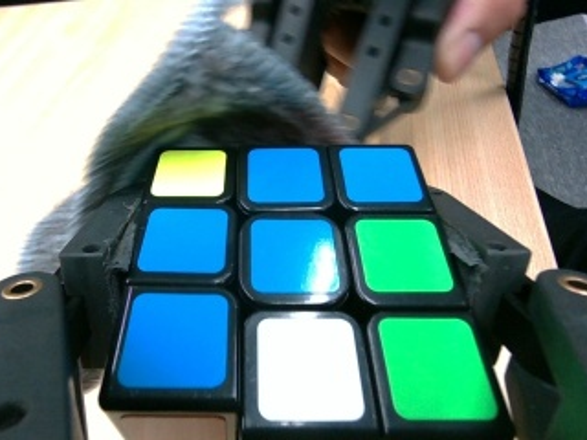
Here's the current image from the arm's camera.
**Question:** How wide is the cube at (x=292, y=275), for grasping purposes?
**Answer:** 0.019 m, roughly.

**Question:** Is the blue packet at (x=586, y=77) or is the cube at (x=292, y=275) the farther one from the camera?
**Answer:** The blue packet.

